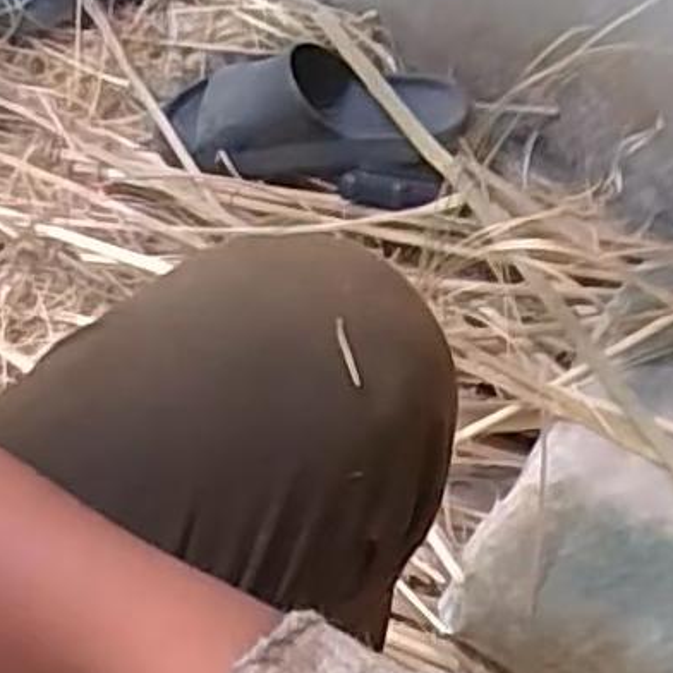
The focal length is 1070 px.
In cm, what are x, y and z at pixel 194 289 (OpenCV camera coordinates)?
(-4.9, -1.6, 36.8)

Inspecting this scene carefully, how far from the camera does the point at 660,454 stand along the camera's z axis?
2.391ft

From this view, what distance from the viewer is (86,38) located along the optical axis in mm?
1055

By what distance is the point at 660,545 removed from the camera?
68.0cm

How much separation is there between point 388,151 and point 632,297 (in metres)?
0.265

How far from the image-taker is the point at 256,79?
0.959 m

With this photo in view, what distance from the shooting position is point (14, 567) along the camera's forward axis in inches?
10.88

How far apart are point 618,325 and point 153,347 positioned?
47.1 cm

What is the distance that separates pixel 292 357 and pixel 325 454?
34 mm

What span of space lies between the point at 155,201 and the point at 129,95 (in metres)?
0.166

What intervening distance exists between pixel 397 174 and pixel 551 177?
167 millimetres

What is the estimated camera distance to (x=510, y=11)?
92.1 cm

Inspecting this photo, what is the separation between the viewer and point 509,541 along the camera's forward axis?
674mm

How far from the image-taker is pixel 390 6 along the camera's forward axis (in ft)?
3.323

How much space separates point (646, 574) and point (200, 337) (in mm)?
417

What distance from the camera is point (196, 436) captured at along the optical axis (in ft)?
1.181

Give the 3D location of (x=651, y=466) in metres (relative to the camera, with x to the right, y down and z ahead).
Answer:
(0.210, 0.088, 0.720)

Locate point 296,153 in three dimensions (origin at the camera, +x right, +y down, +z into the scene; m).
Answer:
(-0.036, -0.155, 0.936)
